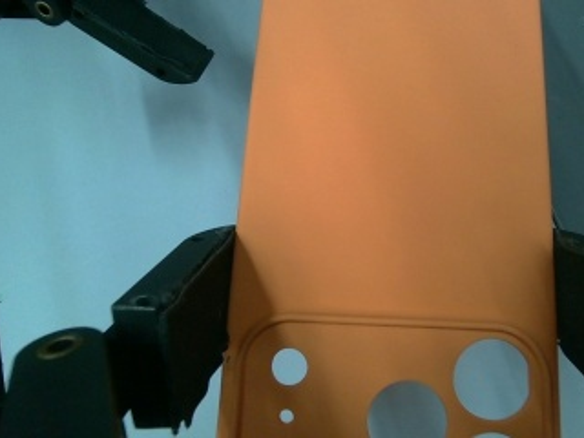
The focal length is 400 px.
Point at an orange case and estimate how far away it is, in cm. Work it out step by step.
Location: (395, 249)
Opposite edges: (239, 219), (550, 219)
Size in the image = 550 - 239 = 311 px
Real size ≈ 6.5 cm
Distance from the camera = focal length · real size / size in the image = 400 · 6.5 / 311 = 8.4 cm
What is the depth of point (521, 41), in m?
0.090
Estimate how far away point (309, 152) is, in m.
0.086
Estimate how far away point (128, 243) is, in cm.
17.1
